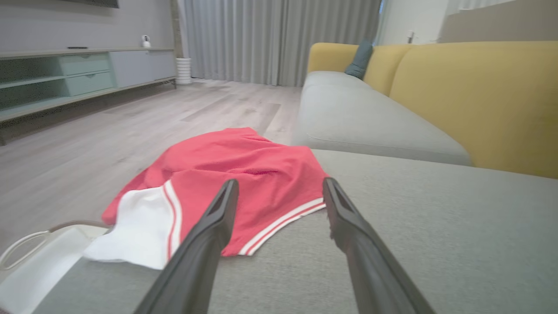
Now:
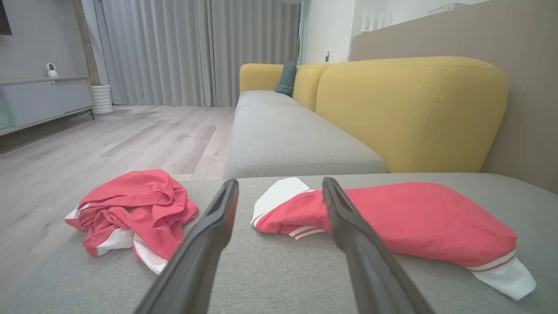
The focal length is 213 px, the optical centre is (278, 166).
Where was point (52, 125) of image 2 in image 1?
[143, 90]
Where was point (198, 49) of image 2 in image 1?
[272, 26]
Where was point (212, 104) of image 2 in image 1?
[278, 84]
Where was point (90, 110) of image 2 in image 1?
[173, 80]
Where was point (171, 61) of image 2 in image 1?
[245, 38]
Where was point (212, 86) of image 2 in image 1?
[280, 64]
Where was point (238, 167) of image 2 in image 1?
[309, 140]
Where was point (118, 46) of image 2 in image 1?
[201, 22]
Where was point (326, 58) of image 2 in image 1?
[409, 39]
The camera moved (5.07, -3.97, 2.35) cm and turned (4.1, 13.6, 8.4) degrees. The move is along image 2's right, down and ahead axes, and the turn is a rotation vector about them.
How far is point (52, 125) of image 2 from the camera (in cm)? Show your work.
Match in image 1: (143, 90)
Lens distortion: too large to triangulate
Depth by eye ≈ 220.5 cm
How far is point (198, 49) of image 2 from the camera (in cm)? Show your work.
Match in image 1: (272, 26)
Lens distortion: small
Without the rotation = (272, 26) rotated by (-4.1, -13.6, -8.4) degrees = (202, 47)
Parallax in x = 202 − 198 = 4 px, too small to triangulate
Depth by eye ≈ 327.7 cm
